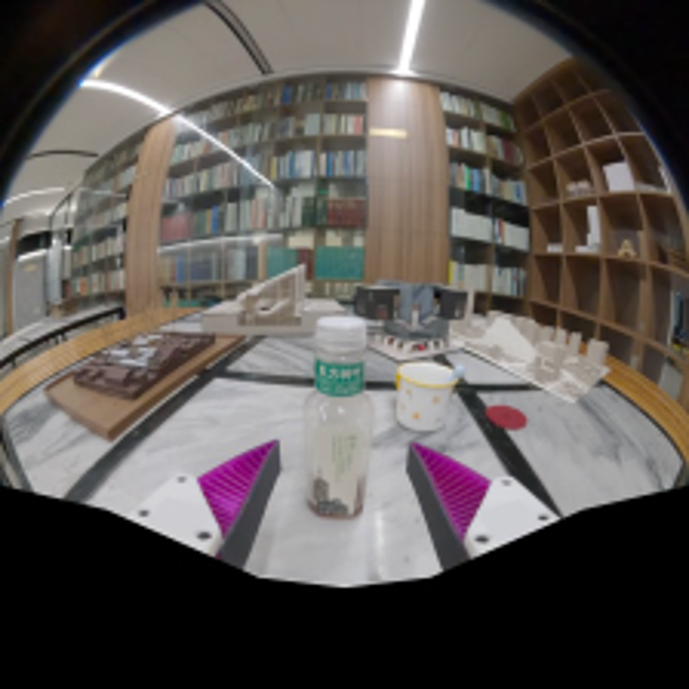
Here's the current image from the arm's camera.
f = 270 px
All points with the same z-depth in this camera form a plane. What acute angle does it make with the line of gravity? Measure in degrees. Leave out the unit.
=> 17
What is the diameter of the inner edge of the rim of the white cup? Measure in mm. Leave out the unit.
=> 87
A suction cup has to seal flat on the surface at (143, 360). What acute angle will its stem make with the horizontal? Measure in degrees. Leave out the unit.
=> 85
